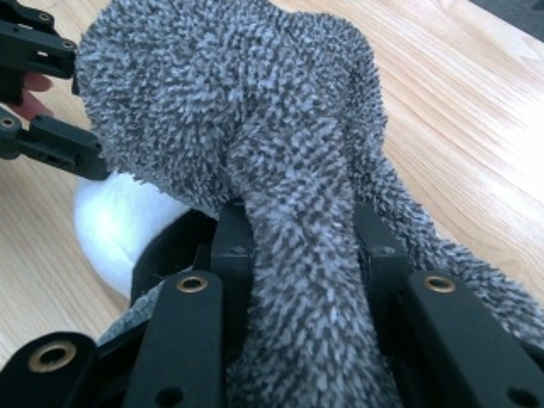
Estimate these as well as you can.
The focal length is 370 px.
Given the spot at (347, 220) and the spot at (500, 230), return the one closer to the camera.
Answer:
The spot at (347, 220).
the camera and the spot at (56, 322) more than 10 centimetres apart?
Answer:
Yes.
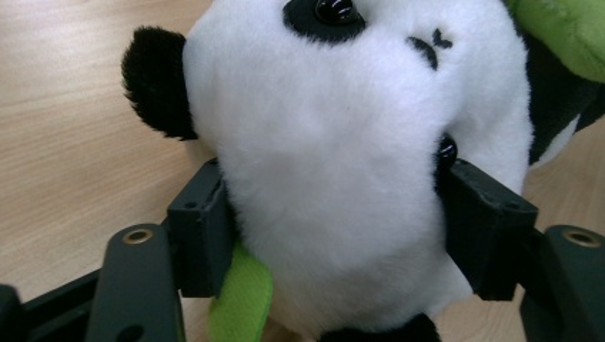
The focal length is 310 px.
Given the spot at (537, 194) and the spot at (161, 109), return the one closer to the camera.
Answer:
The spot at (161, 109).
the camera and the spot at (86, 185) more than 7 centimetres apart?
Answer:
Yes.
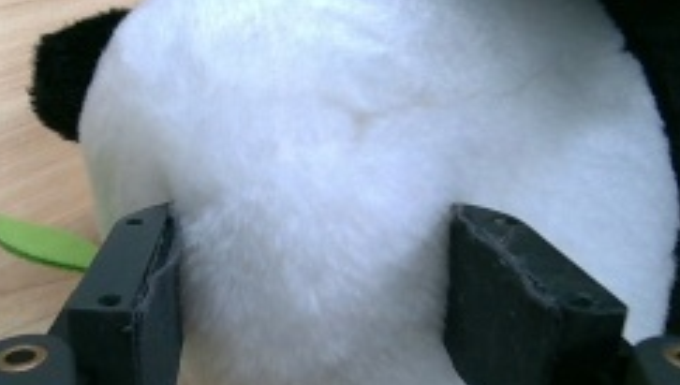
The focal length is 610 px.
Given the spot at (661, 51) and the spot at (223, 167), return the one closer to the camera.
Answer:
The spot at (223, 167).
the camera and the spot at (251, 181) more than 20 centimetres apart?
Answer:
No.
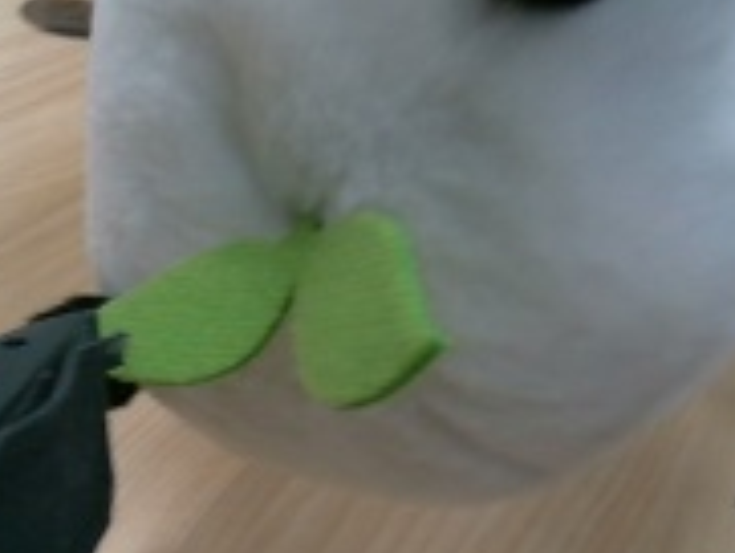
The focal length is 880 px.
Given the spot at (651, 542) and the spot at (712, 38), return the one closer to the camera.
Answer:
The spot at (712, 38).
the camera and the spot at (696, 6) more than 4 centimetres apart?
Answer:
Yes.
